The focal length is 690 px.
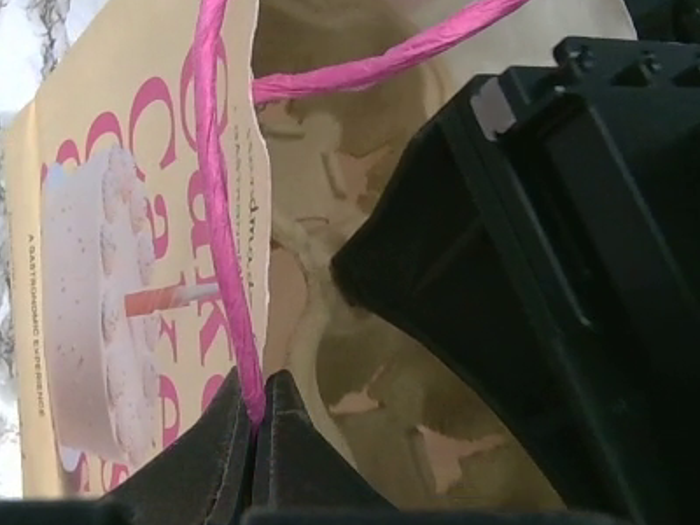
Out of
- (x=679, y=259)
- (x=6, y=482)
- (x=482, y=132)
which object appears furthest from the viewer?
(x=6, y=482)

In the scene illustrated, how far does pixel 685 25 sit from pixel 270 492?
0.45 meters

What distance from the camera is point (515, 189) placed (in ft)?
0.40

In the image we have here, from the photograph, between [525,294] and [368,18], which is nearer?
[525,294]

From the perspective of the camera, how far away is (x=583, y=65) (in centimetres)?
12.2

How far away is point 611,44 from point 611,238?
42 millimetres

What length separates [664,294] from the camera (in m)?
0.11

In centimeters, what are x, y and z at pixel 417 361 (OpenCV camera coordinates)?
(2.5, 3.7, 25.6)

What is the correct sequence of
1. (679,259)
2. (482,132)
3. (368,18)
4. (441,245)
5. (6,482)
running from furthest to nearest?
1. (6,482)
2. (368,18)
3. (441,245)
4. (482,132)
5. (679,259)

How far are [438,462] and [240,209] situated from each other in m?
0.15

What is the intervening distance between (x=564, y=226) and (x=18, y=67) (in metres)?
0.36

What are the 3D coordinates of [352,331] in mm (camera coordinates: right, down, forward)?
(1, 25, 247)

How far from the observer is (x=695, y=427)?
10.5 centimetres

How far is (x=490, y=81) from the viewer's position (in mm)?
121

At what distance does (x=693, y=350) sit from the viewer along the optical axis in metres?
0.10

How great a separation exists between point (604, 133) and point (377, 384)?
0.527ft

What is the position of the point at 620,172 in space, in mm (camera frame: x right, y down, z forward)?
(41, -14, 110)

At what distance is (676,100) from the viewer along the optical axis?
0.13 metres

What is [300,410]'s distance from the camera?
11.3cm

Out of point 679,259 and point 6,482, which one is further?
point 6,482

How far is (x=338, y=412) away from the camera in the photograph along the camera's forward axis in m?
0.25

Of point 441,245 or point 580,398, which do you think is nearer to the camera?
point 580,398
